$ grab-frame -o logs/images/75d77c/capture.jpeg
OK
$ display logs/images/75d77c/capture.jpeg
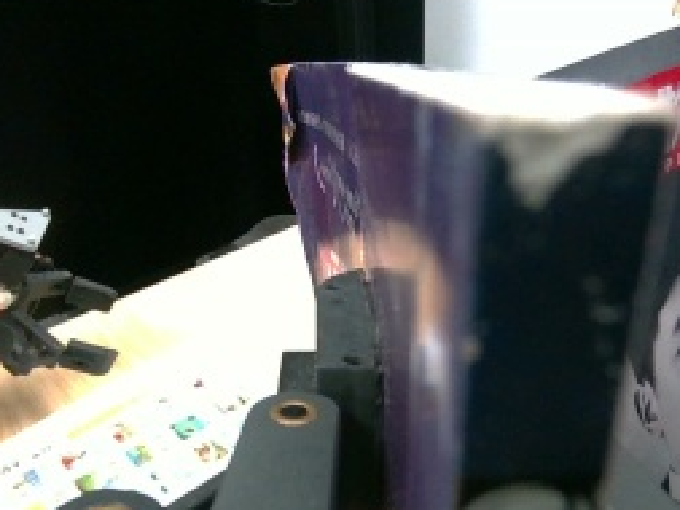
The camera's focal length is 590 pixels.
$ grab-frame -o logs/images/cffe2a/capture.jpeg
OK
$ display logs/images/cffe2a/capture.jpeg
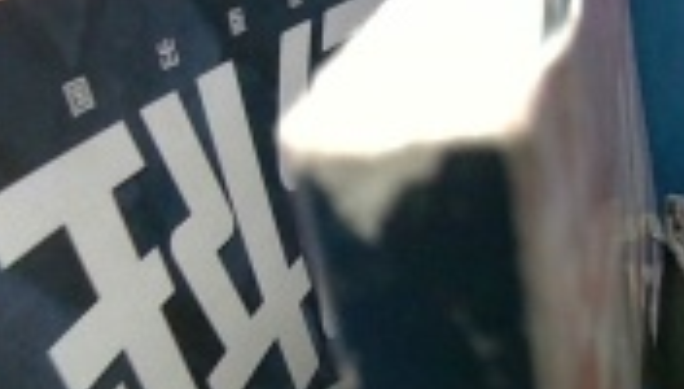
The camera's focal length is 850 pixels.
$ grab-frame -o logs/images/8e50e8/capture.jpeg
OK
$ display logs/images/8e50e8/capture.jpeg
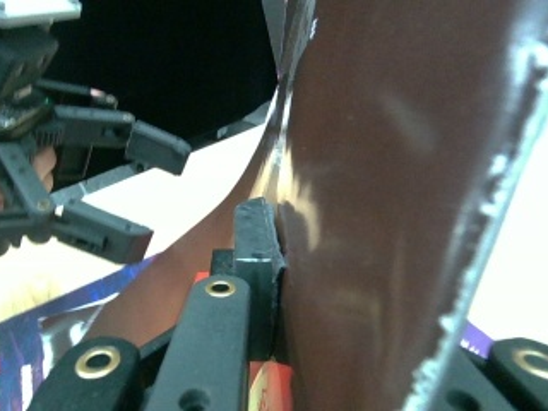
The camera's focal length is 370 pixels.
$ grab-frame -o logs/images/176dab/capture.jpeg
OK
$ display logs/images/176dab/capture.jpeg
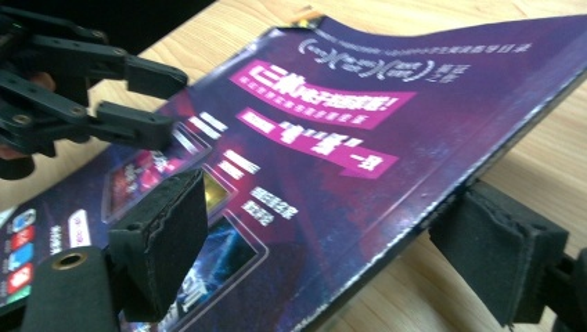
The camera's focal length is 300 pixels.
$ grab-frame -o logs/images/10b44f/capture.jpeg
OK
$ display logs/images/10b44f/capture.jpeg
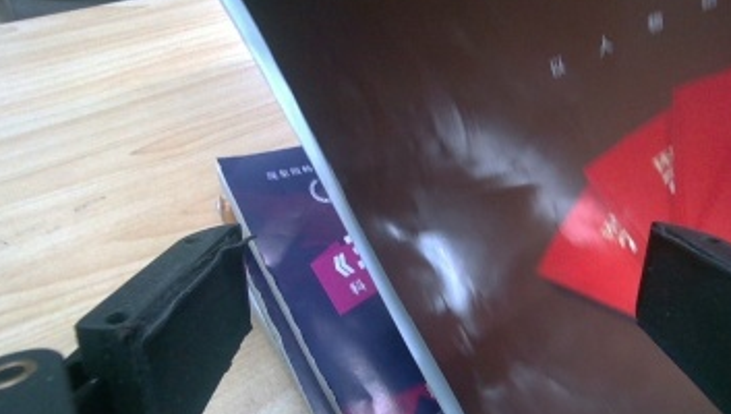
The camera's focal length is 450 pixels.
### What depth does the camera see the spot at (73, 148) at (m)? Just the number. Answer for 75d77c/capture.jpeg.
1.41

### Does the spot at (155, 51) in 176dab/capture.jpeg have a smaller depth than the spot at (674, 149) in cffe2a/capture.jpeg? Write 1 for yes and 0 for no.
0

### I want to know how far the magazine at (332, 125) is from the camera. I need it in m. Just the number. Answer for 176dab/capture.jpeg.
0.15

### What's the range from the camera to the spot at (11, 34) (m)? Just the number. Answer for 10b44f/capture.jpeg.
0.33

